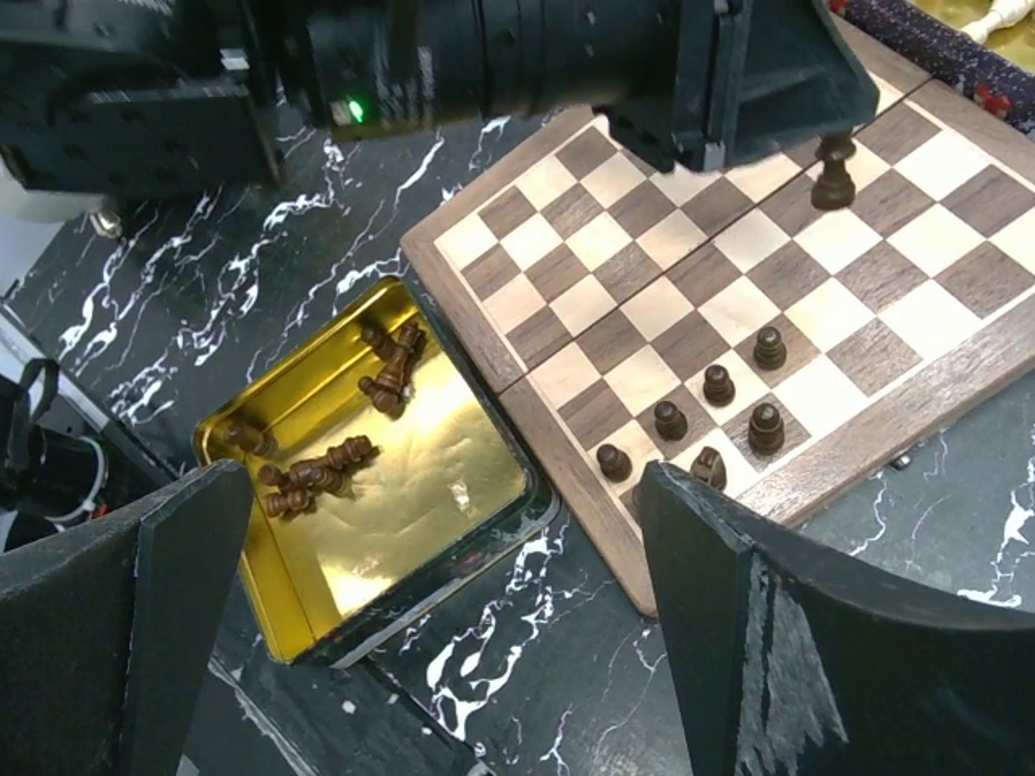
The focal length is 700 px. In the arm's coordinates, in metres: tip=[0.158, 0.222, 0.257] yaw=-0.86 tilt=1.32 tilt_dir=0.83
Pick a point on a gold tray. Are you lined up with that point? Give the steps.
Gold tray: at (330, 556)
Where the gripper would land if lowered straight down: (652, 608)
Error right in the image ≈ -0.190 m
Error up in the image ≈ 0.041 m
Image right, in the arm's axes = (cos(yaw), sin(yaw)) = (cos(-0.86), sin(-0.86)) = (0.652, -0.758)
Image up, in the arm's axes = (-sin(yaw), cos(yaw)) = (0.758, 0.652)
Move = error right × image right + error up × image up = -0.190 × (0.652, -0.758) + 0.041 × (0.758, 0.652) = (-0.093, 0.171) m
New position = tip + move = (0.158, 0.222) + (-0.093, 0.171) = (0.065, 0.393) m
Distance to move = √((-0.093)² + 0.171²) = 0.195 m
Lined up (within 0.02 m)? 0.195 ≥ 0.02, so no
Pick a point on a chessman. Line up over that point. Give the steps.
Chessman: at (316, 476)
Where the gripper would land if lowered straight down: (652, 608)
Error right in the image ≈ -0.189 m
Error up in the image ≈ 0.086 m
Image right, in the arm's axes = (cos(yaw), sin(yaw)) = (cos(-0.86), sin(-0.86)) = (0.652, -0.758)
Image up, in the arm's axes = (-sin(yaw), cos(yaw)) = (0.758, 0.652)
Move = error right × image right + error up × image up = -0.189 × (0.652, -0.758) + 0.086 × (0.758, 0.652) = (-0.058, 0.199) m
New position = tip + move = (0.158, 0.222) + (-0.058, 0.199) = (0.100, 0.421) m
Distance to move = √((-0.058)² + 0.199²) = 0.207 m
Lined up already (within 0.02 m)? 0.207 ≥ 0.02, so no
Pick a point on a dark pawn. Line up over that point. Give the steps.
Dark pawn: at (768, 424)
Where the gripper would land if lowered straight down: (652, 608)
Error right in the image ≈ 0.069 m
Error up in the image ≈ 0.066 m
Image right, in the arm's axes = (cos(yaw), sin(yaw)) = (cos(-0.86), sin(-0.86)) = (0.652, -0.758)
Image up, in the arm's axes = (-sin(yaw), cos(yaw)) = (0.758, 0.652)
Move = error right × image right + error up × image up = 0.069 × (0.652, -0.758) + 0.066 × (0.758, 0.652) = (0.095, -0.009) m
New position = tip + move = (0.158, 0.222) + (0.095, -0.009) = (0.253, 0.213) m
Distance to move = √(0.095² + (-0.009)²) = 0.095 m
Lined up already (within 0.02 m)? 0.095 ≥ 0.02, so no
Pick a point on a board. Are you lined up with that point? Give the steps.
Board: at (610, 270)
Where the gripper would land if lowered straight down: (652, 608)
Error right in the image ≈ 0.002 m
Error up in the image ≈ 0.183 m
Image right, in the arm's axes = (cos(yaw), sin(yaw)) = (cos(-0.86), sin(-0.86)) = (0.652, -0.758)
Image up, in the arm's axes = (-sin(yaw), cos(yaw)) = (0.758, 0.652)
Move = error right × image right + error up × image up = 0.002 × (0.652, -0.758) + 0.183 × (0.758, 0.652) = (0.140, 0.118) m
New position = tip + move = (0.158, 0.222) + (0.140, 0.118) = (0.298, 0.340) m
Distance to move = √(0.140² + 0.118²) = 0.183 m
Lined up (within 0.02 m)? 0.183 ≥ 0.02, so no
